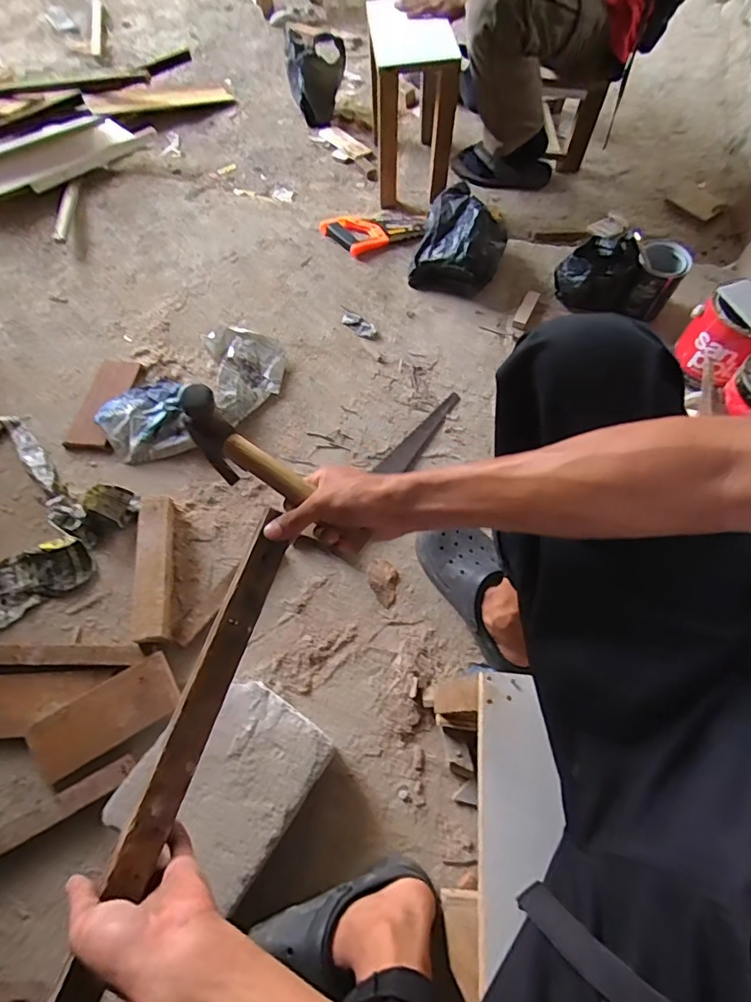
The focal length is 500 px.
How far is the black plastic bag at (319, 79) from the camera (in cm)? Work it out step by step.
Edge pixels: (317, 33), (313, 129)
Real size ~ 25.9 cm
Size in pixels = sqrt((317 - 313)**2 + (129 - 33)**2) = 96 px
Depth = focal length * real size / size in pixels = 500 * 25.9 / 96 = 134.9 cm
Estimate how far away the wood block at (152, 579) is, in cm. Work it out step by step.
Edge pixels: (155, 497), (151, 644)
Real size ~ 23.9 cm
Size in pixels = sqrt((155 - 151)**2 + (644 - 497)**2) = 147 px
Depth = focal length * real size / size in pixels = 500 * 23.9 / 147 = 81.3 cm
